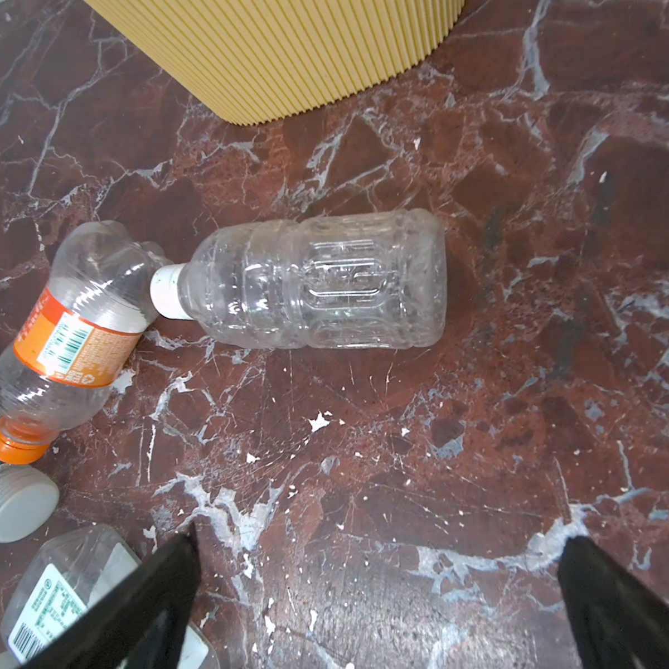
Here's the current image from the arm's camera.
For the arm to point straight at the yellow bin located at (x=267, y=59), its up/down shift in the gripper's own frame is 12.2 centimeters up.
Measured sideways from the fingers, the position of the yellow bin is 5.6 centimeters to the left.
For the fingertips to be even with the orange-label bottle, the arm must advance 13.5 centimeters.
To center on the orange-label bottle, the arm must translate left.
